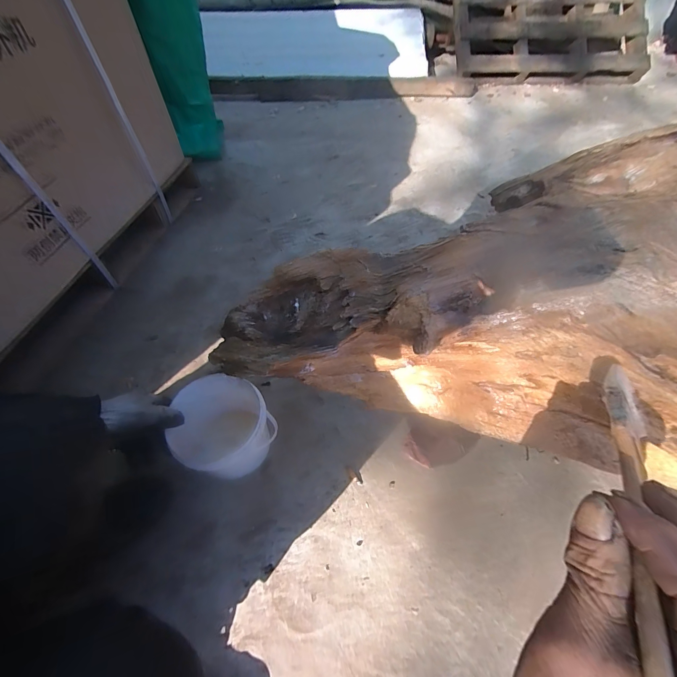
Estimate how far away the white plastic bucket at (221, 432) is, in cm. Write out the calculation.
Edges: (164, 432), (277, 432)
Physical size ≈ 20.9 cm
Size in pixels = 277 - 164 = 113 px
Focal length ≈ 330 px
Distance = focal length · physical size / size in pixels = 330 · 20.9 / 113 = 61.0 cm
